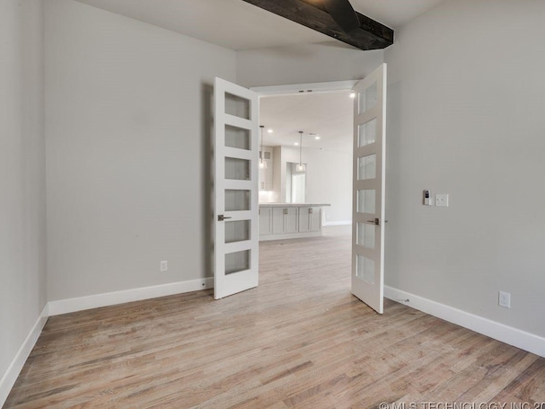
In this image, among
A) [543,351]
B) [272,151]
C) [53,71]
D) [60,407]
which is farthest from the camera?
[272,151]

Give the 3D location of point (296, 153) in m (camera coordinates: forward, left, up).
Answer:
(10.47, -0.94, 1.98)

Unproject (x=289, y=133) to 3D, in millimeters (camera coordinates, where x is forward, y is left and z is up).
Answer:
(8138, -516, 2134)

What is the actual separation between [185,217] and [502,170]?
124 inches

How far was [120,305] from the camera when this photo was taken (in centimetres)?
288

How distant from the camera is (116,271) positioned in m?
2.90

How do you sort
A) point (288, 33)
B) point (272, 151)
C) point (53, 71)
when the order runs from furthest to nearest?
point (272, 151) → point (288, 33) → point (53, 71)

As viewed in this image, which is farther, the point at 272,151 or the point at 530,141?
the point at 272,151

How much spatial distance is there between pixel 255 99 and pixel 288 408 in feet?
10.4

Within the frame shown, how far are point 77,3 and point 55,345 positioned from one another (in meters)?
3.09

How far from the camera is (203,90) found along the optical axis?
11.0ft

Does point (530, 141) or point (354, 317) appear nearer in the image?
point (530, 141)

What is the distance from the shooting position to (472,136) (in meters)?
2.39

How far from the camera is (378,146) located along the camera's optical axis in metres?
2.67

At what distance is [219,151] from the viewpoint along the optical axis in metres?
3.05

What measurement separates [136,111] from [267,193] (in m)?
7.60

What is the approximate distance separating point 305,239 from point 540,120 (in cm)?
595

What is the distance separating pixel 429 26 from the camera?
106 inches

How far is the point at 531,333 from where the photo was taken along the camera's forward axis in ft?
6.74

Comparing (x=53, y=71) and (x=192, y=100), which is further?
(x=192, y=100)

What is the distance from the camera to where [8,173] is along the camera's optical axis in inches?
66.2

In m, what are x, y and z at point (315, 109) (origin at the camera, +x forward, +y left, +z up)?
(5.78, -0.92, 2.04)

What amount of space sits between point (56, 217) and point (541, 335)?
422 cm
